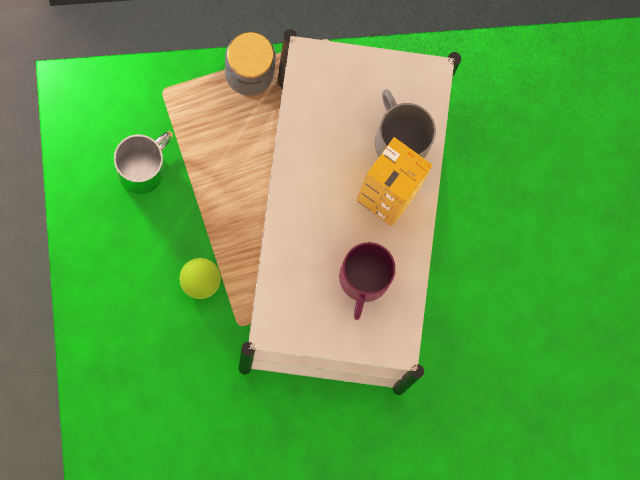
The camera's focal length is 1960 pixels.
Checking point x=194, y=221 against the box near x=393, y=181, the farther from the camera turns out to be point x=194, y=221.
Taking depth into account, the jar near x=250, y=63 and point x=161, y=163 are 0.23 meters apart.
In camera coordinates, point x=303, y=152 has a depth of 3.14 meters.
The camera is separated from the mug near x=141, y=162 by 3.43 meters.
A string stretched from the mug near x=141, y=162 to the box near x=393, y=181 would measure 0.67 meters.
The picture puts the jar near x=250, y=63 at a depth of 3.34 meters.
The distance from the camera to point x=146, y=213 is 3.42 meters.
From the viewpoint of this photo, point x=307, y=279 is 3.10 meters away.
